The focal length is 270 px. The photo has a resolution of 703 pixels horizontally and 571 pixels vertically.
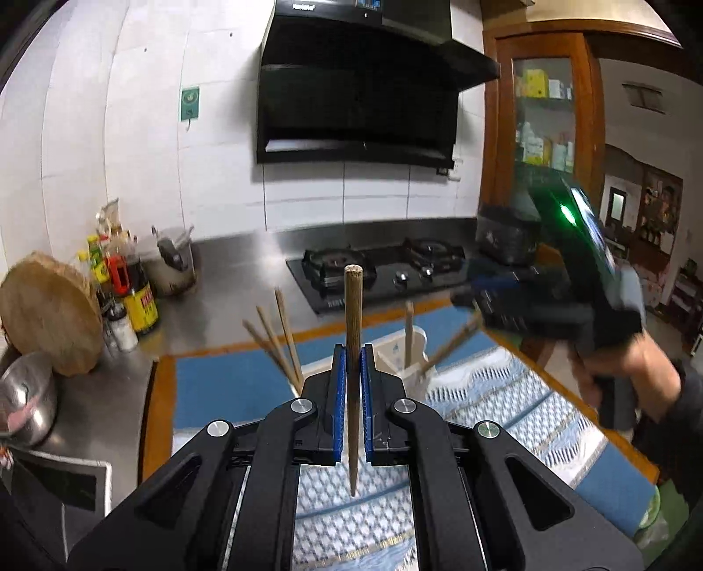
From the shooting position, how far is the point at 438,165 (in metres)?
1.131

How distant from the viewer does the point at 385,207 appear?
3.917 ft

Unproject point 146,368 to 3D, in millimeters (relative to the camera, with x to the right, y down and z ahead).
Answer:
(-468, 190, 453)

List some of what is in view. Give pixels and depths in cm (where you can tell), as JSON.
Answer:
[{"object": "wooden chopstick", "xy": [353, 316]}, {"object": "white utensil caddy", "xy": [413, 373], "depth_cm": 30.2}]

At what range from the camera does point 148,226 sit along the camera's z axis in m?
0.793

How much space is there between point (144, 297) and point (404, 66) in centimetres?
116.4

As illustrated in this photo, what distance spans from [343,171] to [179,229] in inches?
26.48

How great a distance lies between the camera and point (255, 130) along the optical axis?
83.0 centimetres

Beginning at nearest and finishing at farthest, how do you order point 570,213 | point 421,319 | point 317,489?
point 570,213, point 317,489, point 421,319

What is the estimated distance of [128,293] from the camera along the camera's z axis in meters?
0.506

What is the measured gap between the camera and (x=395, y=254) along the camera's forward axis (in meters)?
1.131

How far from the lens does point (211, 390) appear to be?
1.337 feet

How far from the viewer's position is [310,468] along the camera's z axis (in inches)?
11.97

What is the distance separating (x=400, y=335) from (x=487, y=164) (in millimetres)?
1374

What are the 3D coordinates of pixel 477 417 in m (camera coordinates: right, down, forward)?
(0.204, 0.221, 0.377)

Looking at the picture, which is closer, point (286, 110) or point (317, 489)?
point (317, 489)

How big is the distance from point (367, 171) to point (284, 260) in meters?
0.513

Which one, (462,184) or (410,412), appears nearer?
(410,412)
